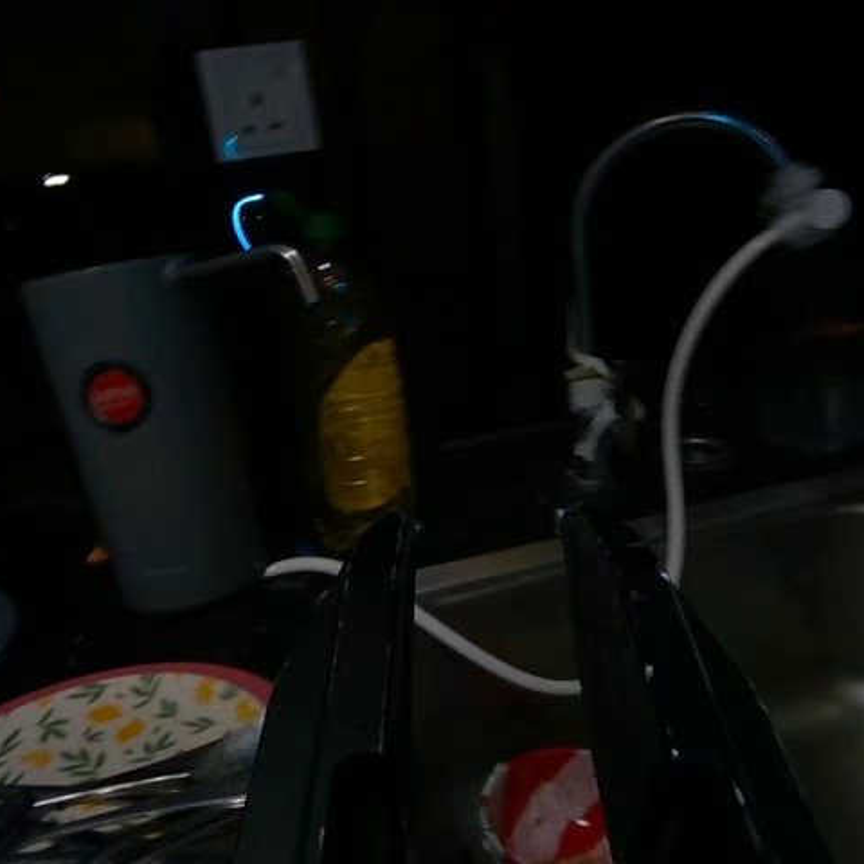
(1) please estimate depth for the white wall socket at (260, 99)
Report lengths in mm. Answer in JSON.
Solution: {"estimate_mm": 553}
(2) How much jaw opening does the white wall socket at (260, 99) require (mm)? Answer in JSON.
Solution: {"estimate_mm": 83}
